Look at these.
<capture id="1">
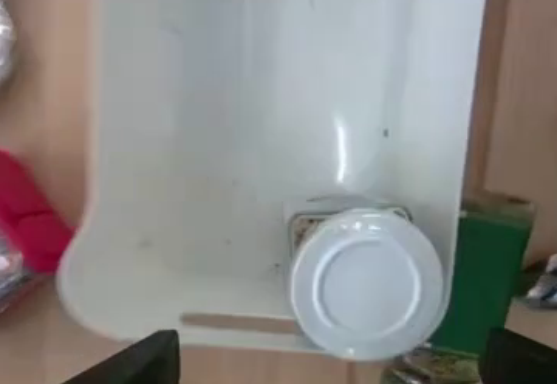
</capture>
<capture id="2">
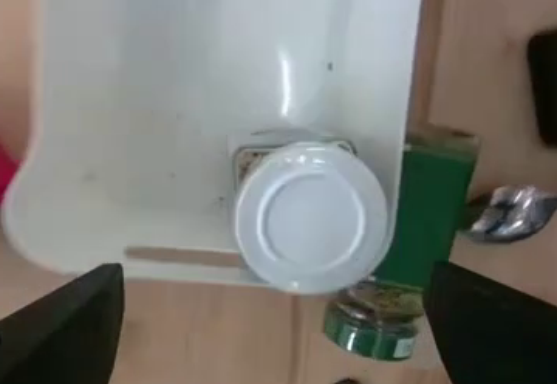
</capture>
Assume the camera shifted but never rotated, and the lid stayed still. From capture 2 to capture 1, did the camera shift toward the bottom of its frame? no
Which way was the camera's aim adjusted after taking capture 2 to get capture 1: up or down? up
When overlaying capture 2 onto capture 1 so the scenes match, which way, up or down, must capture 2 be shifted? down
